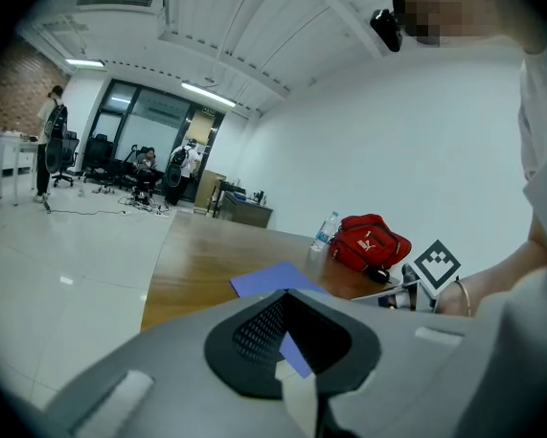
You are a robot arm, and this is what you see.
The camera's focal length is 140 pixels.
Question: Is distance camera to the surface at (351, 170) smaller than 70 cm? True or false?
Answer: False

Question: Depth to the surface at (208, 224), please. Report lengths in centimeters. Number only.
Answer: 52.3

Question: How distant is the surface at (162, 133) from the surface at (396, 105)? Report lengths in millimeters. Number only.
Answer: 4403

